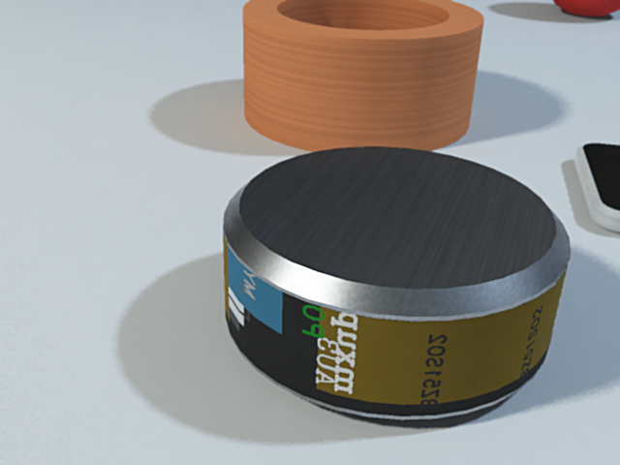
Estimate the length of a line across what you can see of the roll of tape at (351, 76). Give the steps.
Physical span ≈ 10.0 cm
Endpoints: (243, 76), (476, 76)
Apparent span = 476 - 243 = 233 px
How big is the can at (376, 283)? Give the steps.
Physical span ≈ 7.8 cm
Endpoints: (225, 283), (563, 283)
Apparent span = 563 - 225 = 338 px
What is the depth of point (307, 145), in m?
0.301
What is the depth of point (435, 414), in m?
0.157
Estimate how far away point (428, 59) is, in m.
0.284
